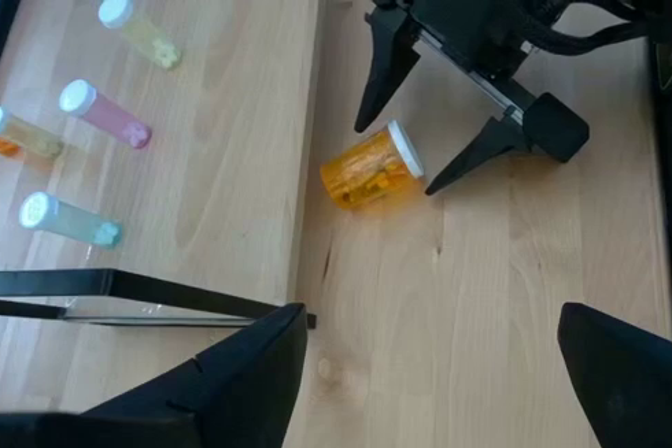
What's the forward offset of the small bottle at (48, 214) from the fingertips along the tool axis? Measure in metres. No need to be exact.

approx. 0.19 m

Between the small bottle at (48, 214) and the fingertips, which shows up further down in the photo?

the fingertips

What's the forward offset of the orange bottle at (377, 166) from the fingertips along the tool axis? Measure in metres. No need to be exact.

approx. 0.22 m

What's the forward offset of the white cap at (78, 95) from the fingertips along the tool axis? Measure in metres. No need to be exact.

approx. 0.24 m

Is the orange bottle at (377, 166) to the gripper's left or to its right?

left

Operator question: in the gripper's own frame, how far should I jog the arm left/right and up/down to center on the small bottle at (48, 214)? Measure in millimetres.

left: 243 mm, down: 24 mm

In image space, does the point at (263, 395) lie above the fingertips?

no

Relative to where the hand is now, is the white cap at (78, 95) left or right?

left

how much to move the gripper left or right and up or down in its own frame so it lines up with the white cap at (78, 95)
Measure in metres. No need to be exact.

left: 0.24 m, up: 0.05 m

